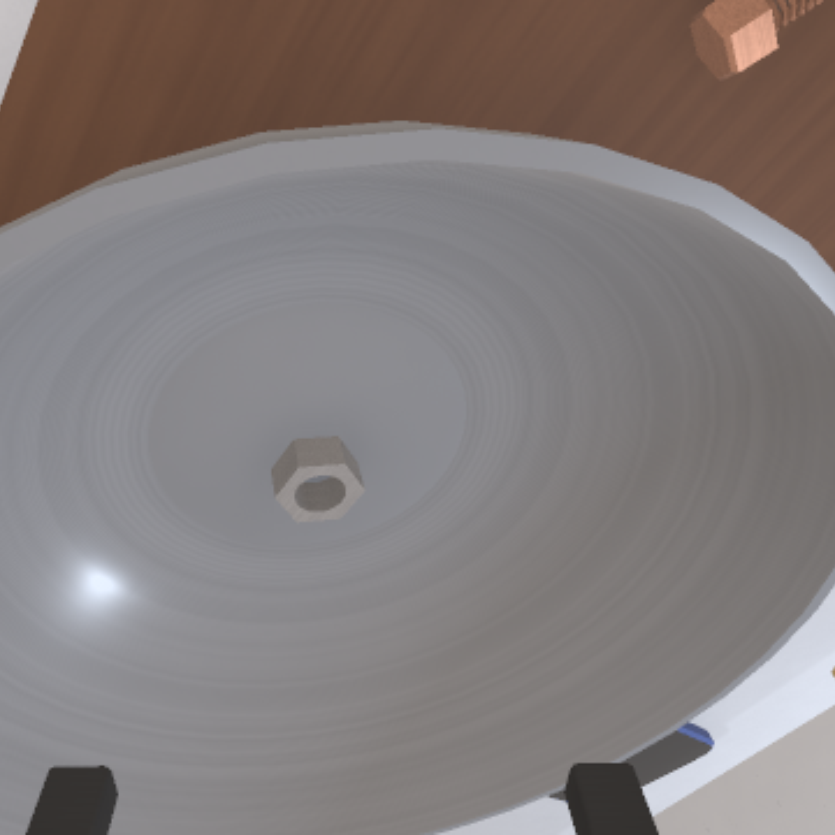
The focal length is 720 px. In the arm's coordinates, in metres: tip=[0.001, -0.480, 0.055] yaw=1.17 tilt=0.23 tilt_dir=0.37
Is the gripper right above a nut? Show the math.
Nut: pixel (321, 492)
Spot straight below the gripper: (292, 487)
Error right in the image ≈ 0.007 m
Error up in the image ≈ -0.010 m
Image right, in the arm's axes = (cos(yaw), sin(yaw)) = (cos(1.17), sin(1.17)) = (0.390, 0.921)
Image up, in the arm's axes = (-sin(yaw), cos(yaw)) = (-0.921, 0.390)
Move = error right · image right + error up · image up = 0.007 · (0.390, 0.921) + (-0.010) · (-0.921, 0.390) = (0.012, 0.003) m
New position = tip + move = (0.001, -0.480) + (0.012, 0.003) = (0.013, -0.477) m
Length of the move = √(0.012² + 0.003²) = 0.012 m
Lined up (within 0.02 m)? 0.012 < 0.02, so yes
